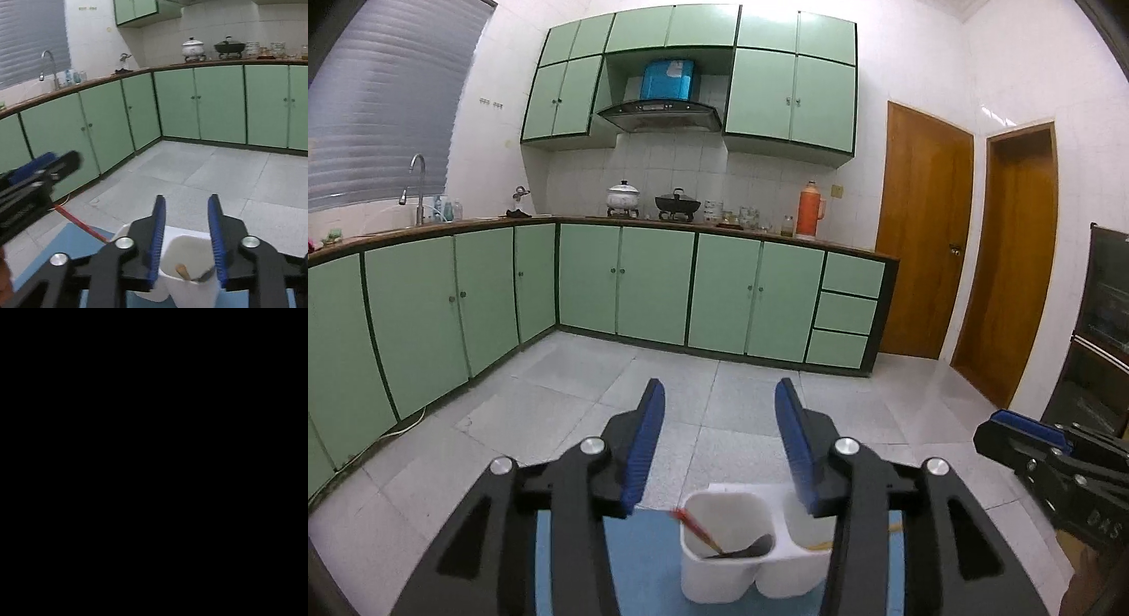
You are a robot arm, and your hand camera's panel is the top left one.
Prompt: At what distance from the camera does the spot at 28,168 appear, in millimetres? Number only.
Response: 189

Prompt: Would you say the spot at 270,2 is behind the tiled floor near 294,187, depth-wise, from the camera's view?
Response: Yes.

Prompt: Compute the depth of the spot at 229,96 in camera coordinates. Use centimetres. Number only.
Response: 171.6

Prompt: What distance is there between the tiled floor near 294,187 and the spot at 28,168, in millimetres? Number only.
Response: 1452

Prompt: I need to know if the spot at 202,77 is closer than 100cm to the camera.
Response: No.

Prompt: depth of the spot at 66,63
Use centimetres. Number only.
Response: 190.0

